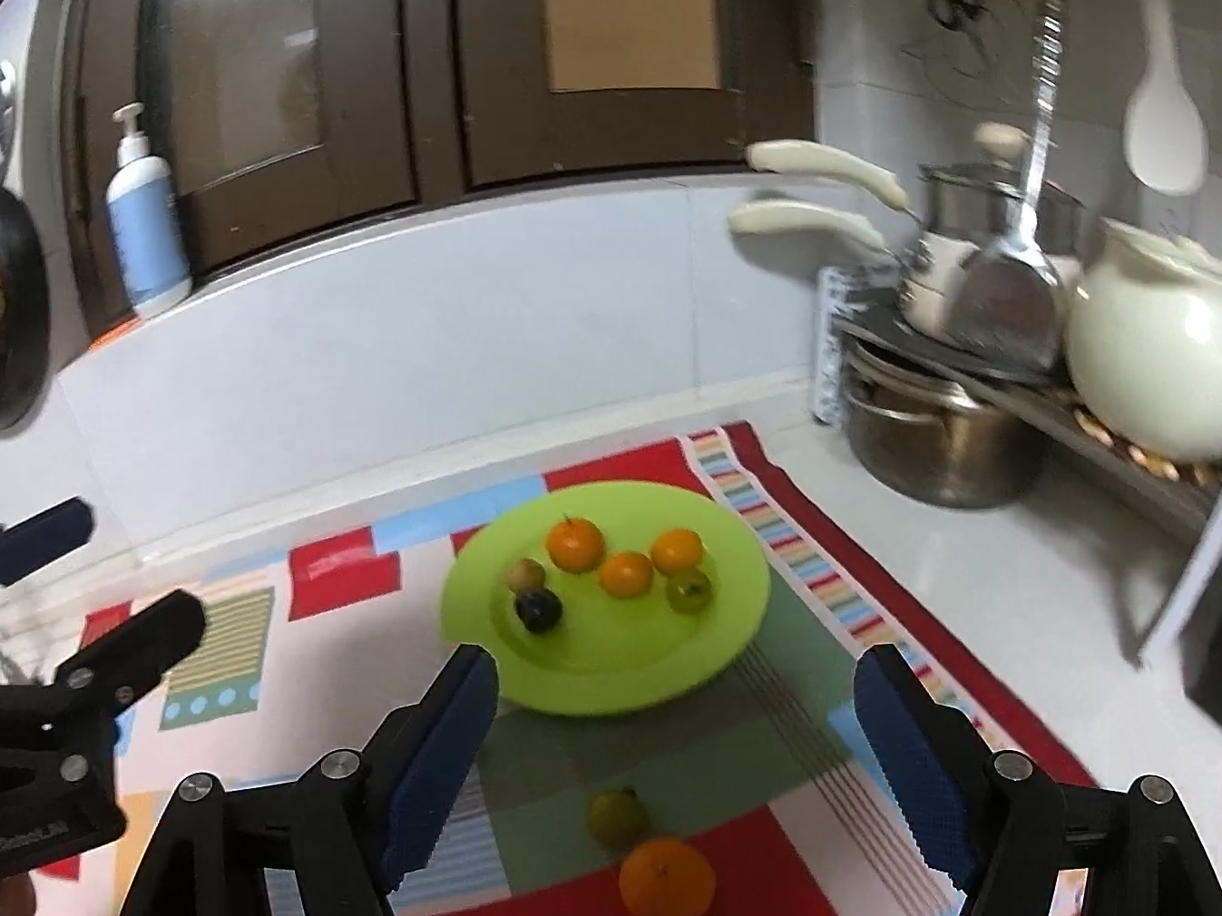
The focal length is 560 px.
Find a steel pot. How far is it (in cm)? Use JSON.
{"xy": [942, 447], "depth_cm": 41.0}
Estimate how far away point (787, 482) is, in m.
0.481
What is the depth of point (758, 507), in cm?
45.8
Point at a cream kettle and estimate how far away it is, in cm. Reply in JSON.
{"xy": [1129, 320], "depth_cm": 23.2}
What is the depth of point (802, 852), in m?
0.223
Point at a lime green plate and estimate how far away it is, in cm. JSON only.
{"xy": [614, 656], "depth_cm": 33.0}
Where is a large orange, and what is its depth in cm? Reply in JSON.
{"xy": [665, 881], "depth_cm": 19.0}
